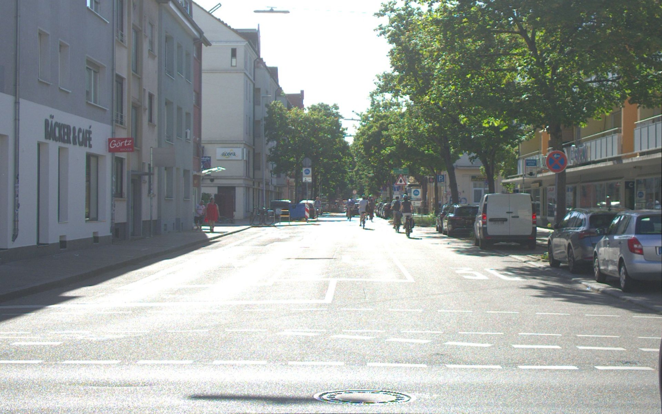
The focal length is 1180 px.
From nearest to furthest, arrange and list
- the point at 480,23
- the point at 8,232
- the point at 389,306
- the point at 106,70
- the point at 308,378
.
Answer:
the point at 308,378 → the point at 389,306 → the point at 8,232 → the point at 480,23 → the point at 106,70

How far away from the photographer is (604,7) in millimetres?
27826

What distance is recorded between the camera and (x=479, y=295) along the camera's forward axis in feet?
66.4

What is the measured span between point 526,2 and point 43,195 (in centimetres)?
1287

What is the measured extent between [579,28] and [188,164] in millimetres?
27940

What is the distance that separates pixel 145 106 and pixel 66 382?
116ft

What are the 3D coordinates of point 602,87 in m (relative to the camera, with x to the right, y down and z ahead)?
(7.64, -3.19, 32.96)

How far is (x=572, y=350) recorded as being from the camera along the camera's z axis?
12.6 metres

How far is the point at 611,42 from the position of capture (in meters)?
29.2

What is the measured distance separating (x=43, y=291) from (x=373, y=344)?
1049 cm

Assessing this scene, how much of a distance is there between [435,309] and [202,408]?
9.15m

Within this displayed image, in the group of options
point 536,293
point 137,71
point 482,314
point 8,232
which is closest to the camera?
point 482,314

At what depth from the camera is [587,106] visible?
31.6m

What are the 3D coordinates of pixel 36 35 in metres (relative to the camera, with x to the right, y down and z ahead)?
(-7.12, -4.05, 28.80)

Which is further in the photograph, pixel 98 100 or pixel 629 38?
pixel 98 100

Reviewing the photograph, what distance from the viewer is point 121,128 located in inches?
1537

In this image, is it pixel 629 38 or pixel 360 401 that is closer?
pixel 360 401

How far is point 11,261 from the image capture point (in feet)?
86.4

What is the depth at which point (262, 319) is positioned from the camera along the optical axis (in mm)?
15847

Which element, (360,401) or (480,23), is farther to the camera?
(480,23)

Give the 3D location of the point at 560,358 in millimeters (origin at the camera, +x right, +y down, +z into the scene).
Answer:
(2307, 1544, 11788)

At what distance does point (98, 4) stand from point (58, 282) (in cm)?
1451

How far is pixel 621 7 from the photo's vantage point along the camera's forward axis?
29.9m
